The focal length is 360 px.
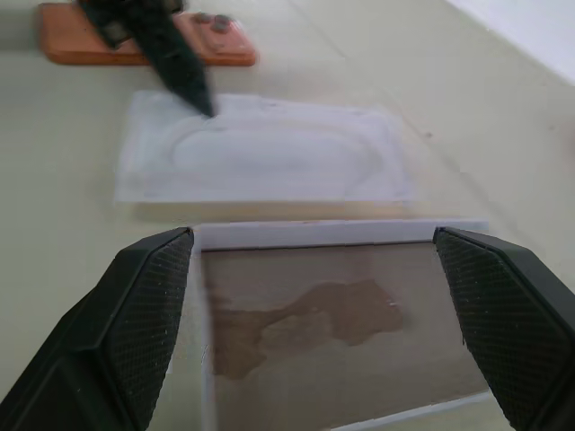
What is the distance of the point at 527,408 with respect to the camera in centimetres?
6.4

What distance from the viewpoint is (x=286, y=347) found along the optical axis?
15.7 cm

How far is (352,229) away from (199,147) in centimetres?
11.0

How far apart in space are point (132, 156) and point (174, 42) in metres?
0.070

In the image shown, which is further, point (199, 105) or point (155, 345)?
point (199, 105)

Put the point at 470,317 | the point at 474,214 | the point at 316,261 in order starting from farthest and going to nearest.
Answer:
the point at 474,214 → the point at 316,261 → the point at 470,317

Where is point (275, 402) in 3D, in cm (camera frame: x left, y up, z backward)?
(0.3, -7.5, -14.0)

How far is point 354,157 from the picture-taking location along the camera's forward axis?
265 millimetres

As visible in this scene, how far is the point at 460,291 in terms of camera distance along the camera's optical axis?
0.288 feet

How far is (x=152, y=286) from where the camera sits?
72 mm

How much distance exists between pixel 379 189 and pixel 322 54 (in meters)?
0.211

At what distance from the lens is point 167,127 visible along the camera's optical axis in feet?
0.764

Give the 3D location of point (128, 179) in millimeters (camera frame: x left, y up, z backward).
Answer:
(86, 20, -197)

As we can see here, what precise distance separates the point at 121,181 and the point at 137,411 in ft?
0.507

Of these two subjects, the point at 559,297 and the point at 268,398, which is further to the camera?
the point at 268,398

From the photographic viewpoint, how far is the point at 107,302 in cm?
6.2

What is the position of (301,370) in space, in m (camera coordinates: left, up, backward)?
(-0.008, -0.067, -0.152)

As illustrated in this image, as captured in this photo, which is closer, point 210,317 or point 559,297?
point 559,297

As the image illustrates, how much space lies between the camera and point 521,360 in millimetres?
65

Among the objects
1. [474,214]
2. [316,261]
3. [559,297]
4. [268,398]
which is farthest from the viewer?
[474,214]

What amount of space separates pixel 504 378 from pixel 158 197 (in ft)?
0.563

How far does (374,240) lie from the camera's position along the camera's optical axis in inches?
8.18
